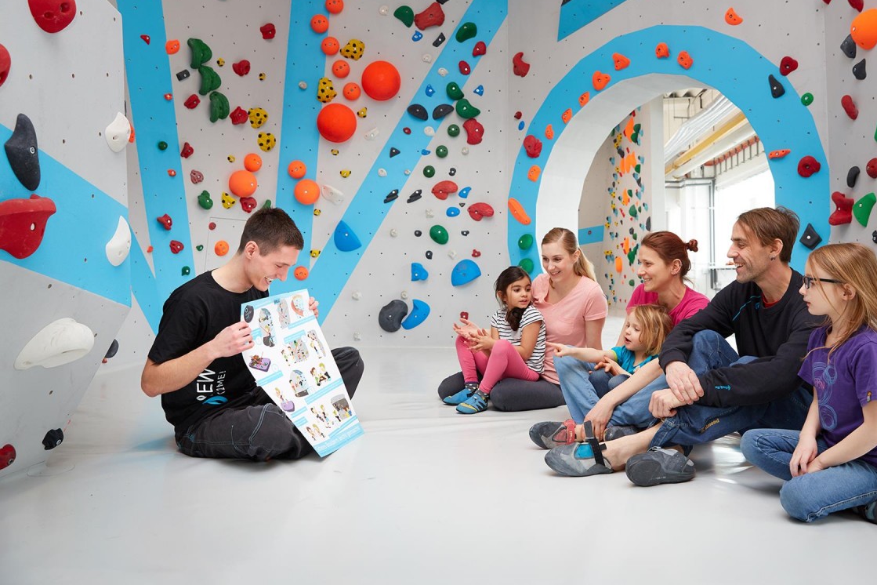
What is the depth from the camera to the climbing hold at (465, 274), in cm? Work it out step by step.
Edges: (451, 273), (481, 273)
True size across the view ≈ 24.2 cm
Size in pixels = 481 - 451 = 30 px
Focal length ≈ 700 px
Depth = focal length · true size / size in pixels = 700 · 24.2 / 30 = 564.7 cm
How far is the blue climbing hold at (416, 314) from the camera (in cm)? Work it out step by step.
Edges: (421, 300), (406, 330)
True size across the view ≈ 27.1 cm
Size in pixels = √((421 - 406)² + (330 - 300)²) = 34 px
Depth = focal length · true size / size in pixels = 700 · 27.1 / 34 = 557.9 cm
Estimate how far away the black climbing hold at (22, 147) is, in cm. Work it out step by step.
Edges: (21, 113), (30, 191)
True size across the view ≈ 19.0 cm
Size in pixels = √((30 - 21)² + (191 - 113)²) = 79 px
Depth = focal length · true size / size in pixels = 700 · 19.0 / 79 = 168.4 cm
